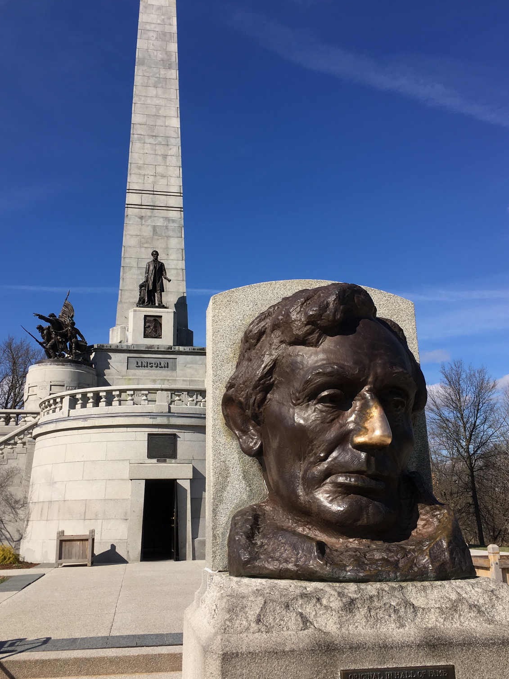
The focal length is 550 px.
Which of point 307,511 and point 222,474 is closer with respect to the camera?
point 307,511

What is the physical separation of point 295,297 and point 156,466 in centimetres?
1457

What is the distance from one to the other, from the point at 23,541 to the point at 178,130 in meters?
20.3

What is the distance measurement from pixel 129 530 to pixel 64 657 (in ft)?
37.2

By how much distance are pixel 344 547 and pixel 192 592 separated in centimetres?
768

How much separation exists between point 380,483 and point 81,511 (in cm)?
1576

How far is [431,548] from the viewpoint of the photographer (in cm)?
308

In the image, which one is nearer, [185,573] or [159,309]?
[185,573]

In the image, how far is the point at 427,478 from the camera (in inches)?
153

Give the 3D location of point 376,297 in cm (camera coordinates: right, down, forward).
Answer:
(99, -34, 446)

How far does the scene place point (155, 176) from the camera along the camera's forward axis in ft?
90.9

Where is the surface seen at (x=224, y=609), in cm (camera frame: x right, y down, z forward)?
(-15, 135, 274)

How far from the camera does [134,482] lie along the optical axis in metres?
16.9

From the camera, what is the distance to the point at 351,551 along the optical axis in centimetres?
303

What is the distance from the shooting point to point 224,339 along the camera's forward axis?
4.05m

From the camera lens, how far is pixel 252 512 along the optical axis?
11.2ft

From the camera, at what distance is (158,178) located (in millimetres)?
27707

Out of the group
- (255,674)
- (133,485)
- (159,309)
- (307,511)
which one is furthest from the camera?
(159,309)

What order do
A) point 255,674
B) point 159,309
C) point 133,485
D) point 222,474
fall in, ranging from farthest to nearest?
point 159,309 → point 133,485 → point 222,474 → point 255,674

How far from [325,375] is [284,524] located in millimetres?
937

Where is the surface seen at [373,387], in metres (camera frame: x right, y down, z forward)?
(0.70, 0.29, 3.27)

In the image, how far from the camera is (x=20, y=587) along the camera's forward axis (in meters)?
10.8

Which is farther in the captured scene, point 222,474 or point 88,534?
point 88,534
